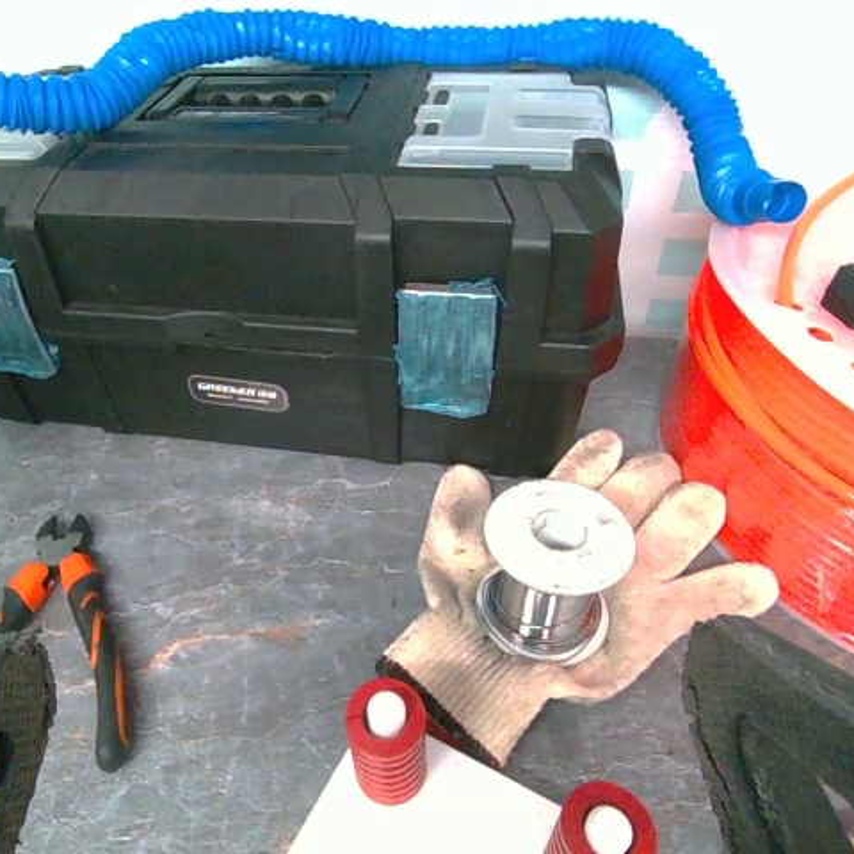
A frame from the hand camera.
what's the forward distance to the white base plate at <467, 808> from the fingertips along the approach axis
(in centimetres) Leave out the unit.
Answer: 10.4
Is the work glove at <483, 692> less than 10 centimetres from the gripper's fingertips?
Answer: no
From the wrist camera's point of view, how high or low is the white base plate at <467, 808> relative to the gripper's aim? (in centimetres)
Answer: 18.6 down
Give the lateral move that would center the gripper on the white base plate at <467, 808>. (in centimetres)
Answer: 4.7 to the right
